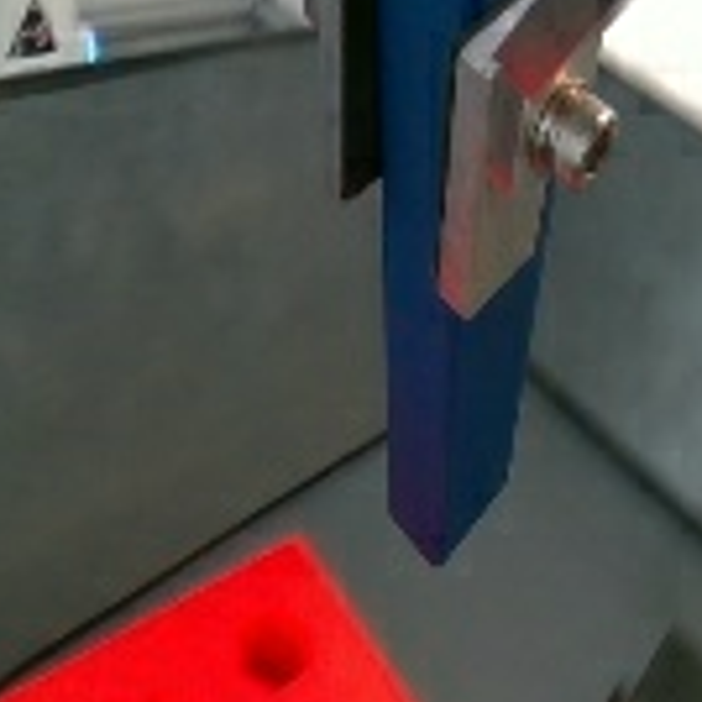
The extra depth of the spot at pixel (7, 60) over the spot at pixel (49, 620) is 17.3 centimeters.
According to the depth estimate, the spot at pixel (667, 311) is 63.0 centimeters from the camera.
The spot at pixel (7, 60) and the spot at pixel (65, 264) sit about 21.6 centimeters from each other.
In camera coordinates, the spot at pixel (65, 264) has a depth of 43.9 centimeters.
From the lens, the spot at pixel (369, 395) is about 56.6 centimeters away.
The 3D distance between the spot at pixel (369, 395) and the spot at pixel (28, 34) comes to 31.0 centimeters.
